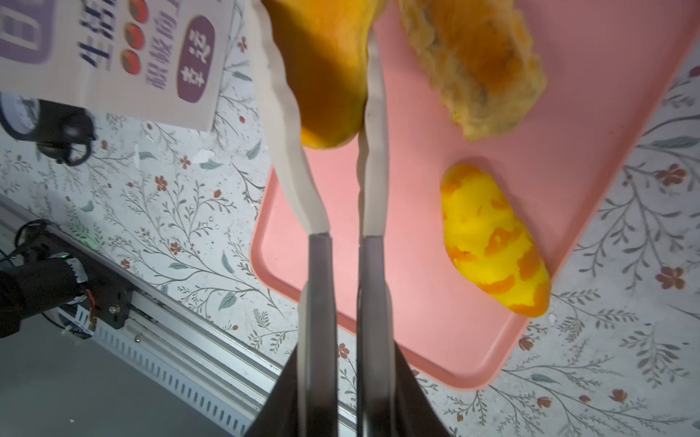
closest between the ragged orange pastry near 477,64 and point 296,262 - The ragged orange pastry near 477,64
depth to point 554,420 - 9.0 inches
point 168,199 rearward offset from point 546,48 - 4.5 inches
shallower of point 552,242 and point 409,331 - Point 552,242
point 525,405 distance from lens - 9.2 inches
